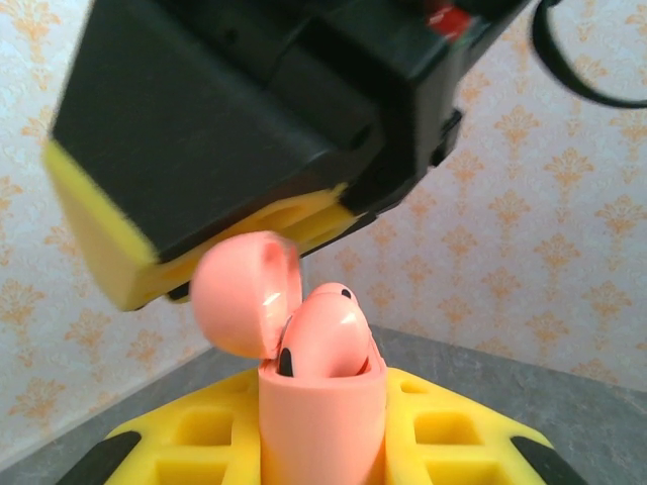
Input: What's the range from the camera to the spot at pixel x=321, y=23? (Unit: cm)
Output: 6
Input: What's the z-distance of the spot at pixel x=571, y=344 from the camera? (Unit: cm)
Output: 60
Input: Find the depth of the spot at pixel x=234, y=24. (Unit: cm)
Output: 7
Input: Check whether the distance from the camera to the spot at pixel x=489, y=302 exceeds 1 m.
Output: No
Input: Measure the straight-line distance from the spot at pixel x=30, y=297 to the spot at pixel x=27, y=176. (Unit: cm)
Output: 14
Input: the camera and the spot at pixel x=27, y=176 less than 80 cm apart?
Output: Yes
